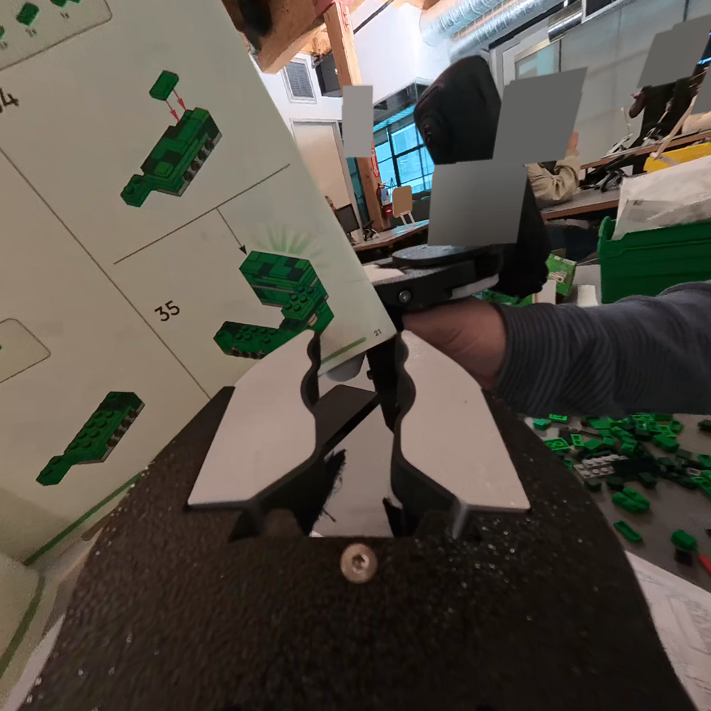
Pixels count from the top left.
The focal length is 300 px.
The spot at <116, 481> — depth?
The distance between the lens and the spot at <116, 481> is 13.4 centimetres.

Which has the larger depth value, the spot at <101, 177> or the green crate at <654, 261>?
In terms of distance to the camera, between the spot at <101, 177> and the green crate at <654, 261> the larger belongs to the green crate at <654, 261>.

What's the distance from my viewpoint to the open instruction booklet at <154, 230>?
Along the camera's viewing axis, the open instruction booklet at <154, 230> is 12.2 centimetres out.

